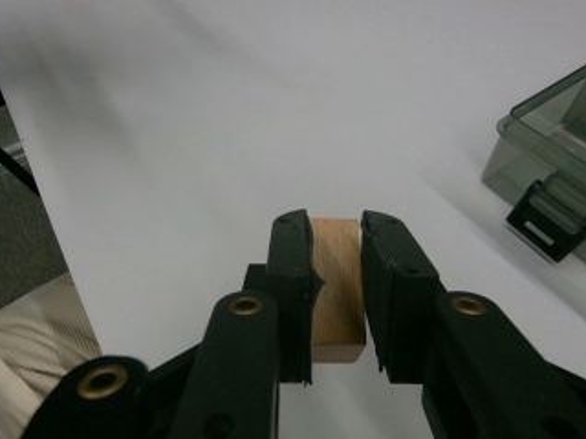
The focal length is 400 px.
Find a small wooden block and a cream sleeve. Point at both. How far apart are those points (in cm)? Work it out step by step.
Small wooden block: pixel (336, 291), depth ≈ 9.1 cm
Cream sleeve: pixel (0, 366), depth ≈ 22.8 cm
Gap in the image plane ≈ 19.4 cm
Depth gap = 22.8 − 9.1 = 13.7 cm
Distance = √(gap in the image plane² + depth gap²) = √(19.4² + 13.7²) = 23.7 cm
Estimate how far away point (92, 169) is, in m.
0.205
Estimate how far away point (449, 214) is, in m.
0.182
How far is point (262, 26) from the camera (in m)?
0.280
